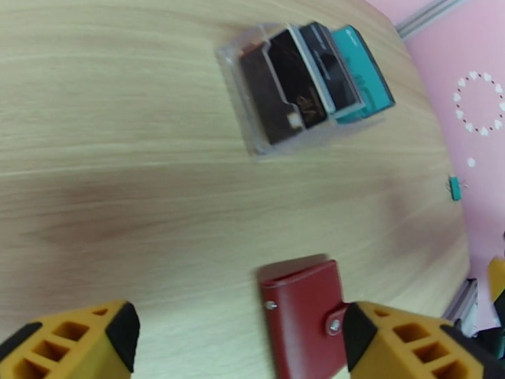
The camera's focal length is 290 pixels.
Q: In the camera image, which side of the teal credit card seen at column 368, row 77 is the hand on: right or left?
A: Left.
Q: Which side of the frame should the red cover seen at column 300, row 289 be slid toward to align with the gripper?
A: Left.
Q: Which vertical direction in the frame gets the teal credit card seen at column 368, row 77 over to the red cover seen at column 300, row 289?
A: Down.
